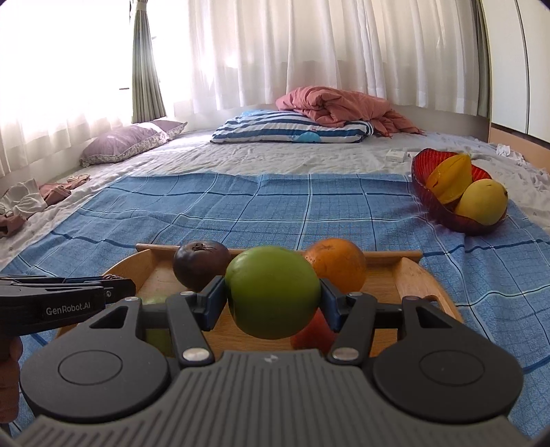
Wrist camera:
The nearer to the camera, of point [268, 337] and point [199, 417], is point [199, 417].
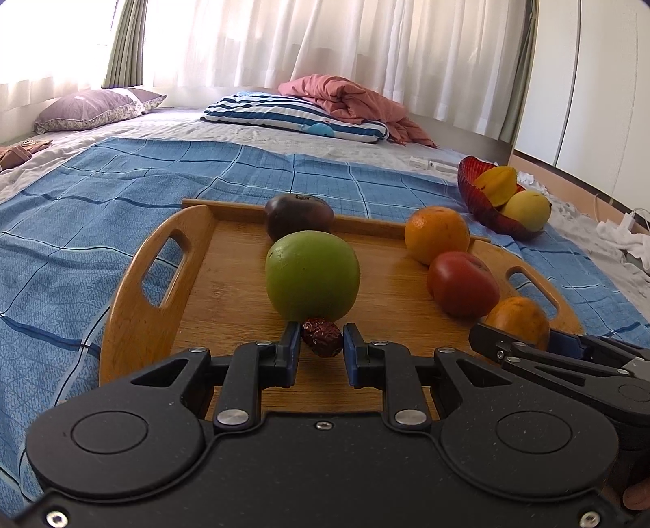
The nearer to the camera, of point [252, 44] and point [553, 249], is point [553, 249].
